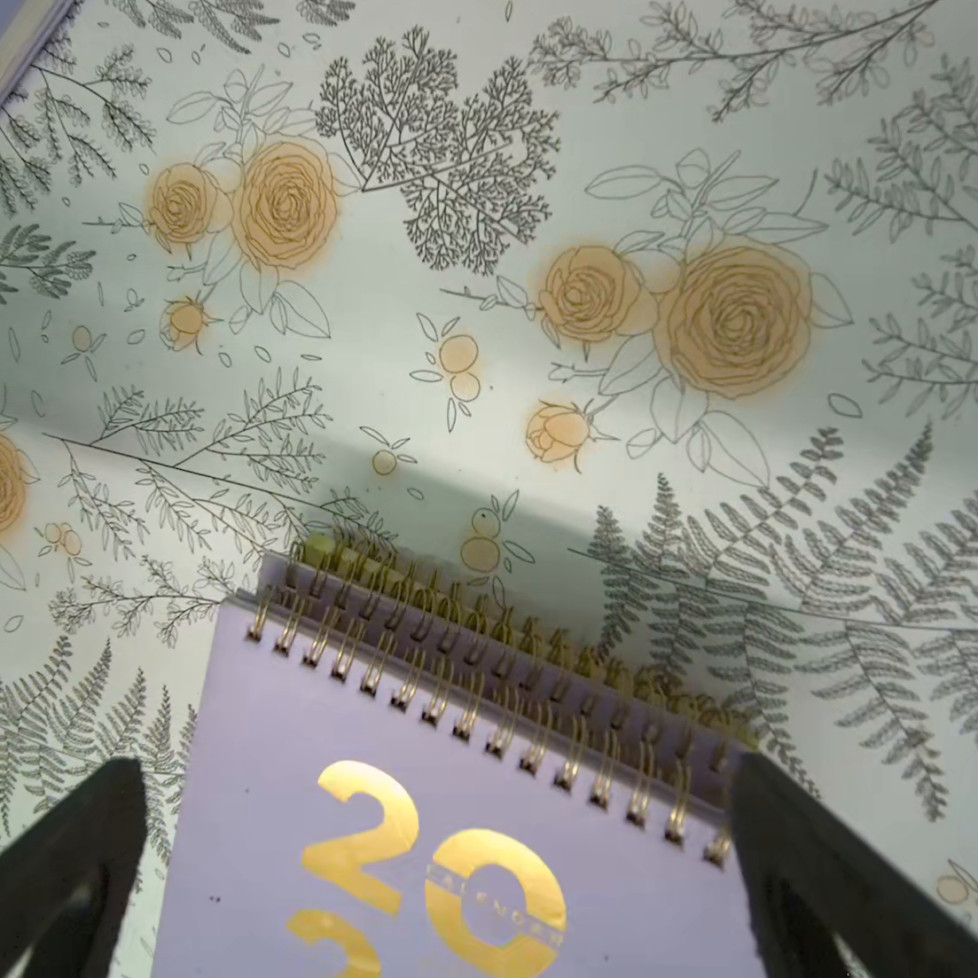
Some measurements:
**how far is the hand from the lilac cover seen at (658, 913) at the finger tips
Tell me briefly.**
Around 0.084 m, I'd say.

